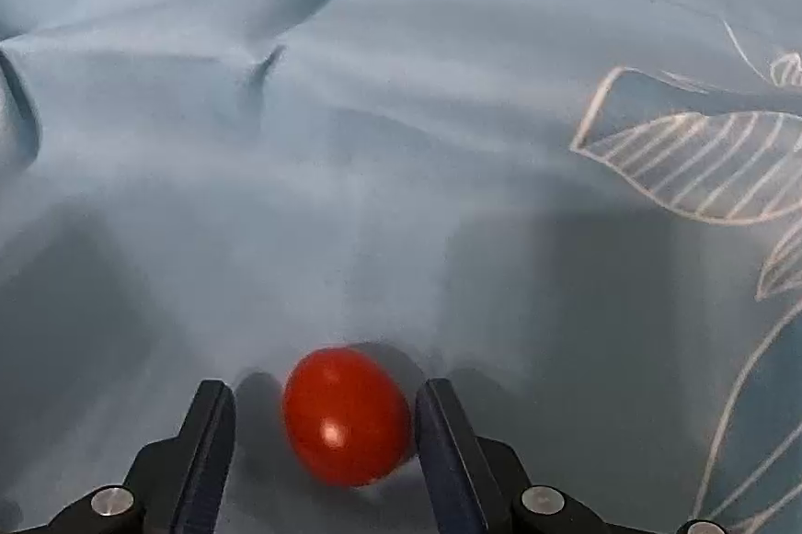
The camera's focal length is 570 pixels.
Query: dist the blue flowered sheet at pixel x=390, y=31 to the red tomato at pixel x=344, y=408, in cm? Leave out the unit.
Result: 10.2
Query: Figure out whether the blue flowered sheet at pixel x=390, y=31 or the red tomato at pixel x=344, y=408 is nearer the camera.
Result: red tomato
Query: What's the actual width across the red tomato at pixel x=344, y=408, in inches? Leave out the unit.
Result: 1.0
